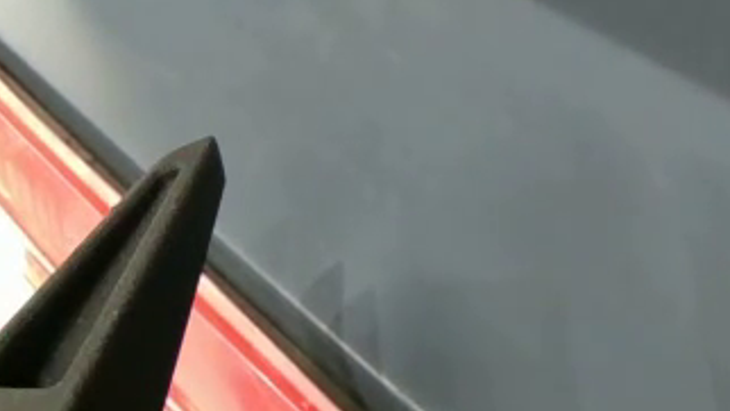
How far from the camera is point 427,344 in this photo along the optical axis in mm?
180

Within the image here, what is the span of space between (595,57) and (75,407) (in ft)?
0.69

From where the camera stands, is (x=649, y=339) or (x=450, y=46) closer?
(x=649, y=339)

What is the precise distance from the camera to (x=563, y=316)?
181mm

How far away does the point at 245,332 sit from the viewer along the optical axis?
187 millimetres

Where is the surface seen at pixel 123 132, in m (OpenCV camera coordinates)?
(-0.073, -0.023, 0.238)

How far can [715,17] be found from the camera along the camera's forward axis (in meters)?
0.25

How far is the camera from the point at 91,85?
254mm

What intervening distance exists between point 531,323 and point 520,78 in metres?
0.09

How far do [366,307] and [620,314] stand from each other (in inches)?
2.51

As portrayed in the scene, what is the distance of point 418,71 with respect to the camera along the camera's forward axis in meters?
0.25

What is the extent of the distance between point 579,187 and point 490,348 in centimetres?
5.9

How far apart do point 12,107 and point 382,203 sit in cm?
12.2

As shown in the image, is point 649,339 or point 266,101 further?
point 266,101

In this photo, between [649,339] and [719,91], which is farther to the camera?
[719,91]

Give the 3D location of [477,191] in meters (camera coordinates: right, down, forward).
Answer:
(0.033, -0.004, 0.210)

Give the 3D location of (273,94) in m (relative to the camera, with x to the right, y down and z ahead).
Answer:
(-0.029, -0.036, 0.244)

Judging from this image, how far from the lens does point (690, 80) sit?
0.23m

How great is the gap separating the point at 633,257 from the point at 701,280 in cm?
1.8

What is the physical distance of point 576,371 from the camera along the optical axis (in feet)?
0.56

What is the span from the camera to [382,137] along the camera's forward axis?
22.7 cm
